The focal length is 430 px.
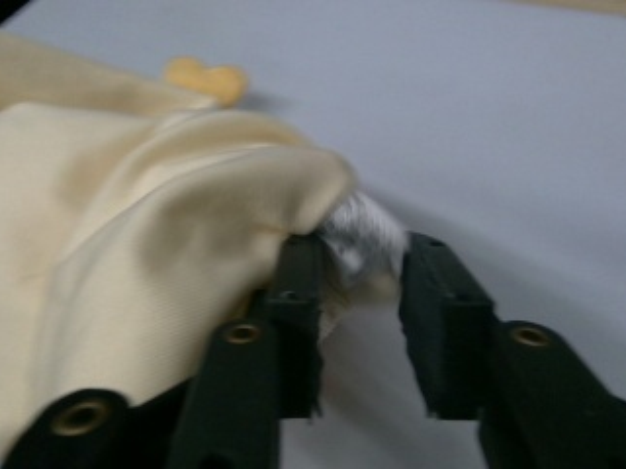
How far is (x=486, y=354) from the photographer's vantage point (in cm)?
6.9

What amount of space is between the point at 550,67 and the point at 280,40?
0.573 feet

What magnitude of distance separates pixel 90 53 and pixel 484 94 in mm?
341

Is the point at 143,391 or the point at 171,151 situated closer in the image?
the point at 143,391

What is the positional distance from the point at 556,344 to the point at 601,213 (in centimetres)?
13.9

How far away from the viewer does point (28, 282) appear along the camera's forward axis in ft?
0.44

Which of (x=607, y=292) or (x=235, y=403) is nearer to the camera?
(x=235, y=403)

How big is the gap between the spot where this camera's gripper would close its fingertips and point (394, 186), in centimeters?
10.9

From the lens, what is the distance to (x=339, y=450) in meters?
0.16

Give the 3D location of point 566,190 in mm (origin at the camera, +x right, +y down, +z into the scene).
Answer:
(111, -19, 184)

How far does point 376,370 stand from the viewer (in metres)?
0.17

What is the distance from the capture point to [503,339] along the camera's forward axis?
6.6cm

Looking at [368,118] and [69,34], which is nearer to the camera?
[368,118]

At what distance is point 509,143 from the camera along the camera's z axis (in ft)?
0.67

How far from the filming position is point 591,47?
21.5cm

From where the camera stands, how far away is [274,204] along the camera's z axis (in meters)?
0.10

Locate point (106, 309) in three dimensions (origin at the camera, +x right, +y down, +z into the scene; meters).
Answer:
(-0.043, 0.016, 0.088)

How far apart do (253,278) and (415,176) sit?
0.14 m

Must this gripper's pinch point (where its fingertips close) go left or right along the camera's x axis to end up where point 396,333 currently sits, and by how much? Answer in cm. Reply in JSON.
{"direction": "right", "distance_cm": 2.4}

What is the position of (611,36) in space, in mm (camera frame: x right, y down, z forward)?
(153, -102, 214)

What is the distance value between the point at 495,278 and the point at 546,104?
0.10 m

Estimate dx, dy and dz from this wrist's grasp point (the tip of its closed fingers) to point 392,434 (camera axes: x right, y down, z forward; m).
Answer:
(0.019, 0.068, 0.044)

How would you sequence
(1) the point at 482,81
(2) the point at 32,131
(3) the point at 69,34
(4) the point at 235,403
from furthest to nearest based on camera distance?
(3) the point at 69,34 > (1) the point at 482,81 > (2) the point at 32,131 > (4) the point at 235,403

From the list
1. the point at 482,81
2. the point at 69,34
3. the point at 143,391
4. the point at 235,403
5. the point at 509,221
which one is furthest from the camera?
the point at 69,34

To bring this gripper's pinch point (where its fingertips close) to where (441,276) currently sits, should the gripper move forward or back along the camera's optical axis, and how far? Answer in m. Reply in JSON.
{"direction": "back", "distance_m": 0.031}

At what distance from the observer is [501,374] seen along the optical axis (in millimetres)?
61

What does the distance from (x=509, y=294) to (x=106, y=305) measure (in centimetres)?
14.6
